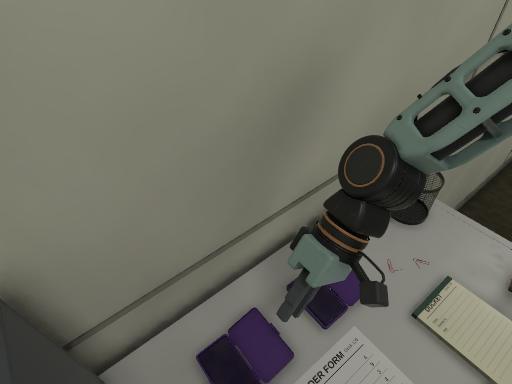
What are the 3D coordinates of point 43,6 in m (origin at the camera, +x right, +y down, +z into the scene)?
(-0.145, -0.127, 0.216)

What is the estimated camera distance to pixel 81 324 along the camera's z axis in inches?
15.92

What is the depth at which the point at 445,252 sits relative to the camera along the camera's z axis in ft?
1.939

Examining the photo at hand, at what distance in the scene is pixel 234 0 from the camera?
0.980ft

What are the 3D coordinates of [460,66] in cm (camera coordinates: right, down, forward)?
(19.2, -11.8, 29.6)

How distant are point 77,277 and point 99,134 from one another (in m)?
0.177

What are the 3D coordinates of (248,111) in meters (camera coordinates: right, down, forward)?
(-0.009, -0.098, 0.386)

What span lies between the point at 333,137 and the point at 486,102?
0.278 m

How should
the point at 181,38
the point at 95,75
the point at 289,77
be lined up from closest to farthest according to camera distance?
the point at 95,75 → the point at 181,38 → the point at 289,77

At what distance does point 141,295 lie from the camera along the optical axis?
44.8cm

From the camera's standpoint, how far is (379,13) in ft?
1.445

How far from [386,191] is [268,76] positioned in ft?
0.619

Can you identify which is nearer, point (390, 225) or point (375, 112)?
point (375, 112)

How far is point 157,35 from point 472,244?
641mm

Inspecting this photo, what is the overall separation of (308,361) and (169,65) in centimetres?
43.5

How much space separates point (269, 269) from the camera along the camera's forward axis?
22.81 inches

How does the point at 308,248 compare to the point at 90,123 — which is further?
the point at 308,248

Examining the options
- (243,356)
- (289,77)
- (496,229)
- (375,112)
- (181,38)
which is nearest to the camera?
(181,38)

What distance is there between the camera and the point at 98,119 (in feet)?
0.917

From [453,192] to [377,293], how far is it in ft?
4.442

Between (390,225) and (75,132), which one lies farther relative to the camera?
(390,225)

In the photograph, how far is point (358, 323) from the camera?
0.503 meters

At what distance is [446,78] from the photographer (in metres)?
0.301
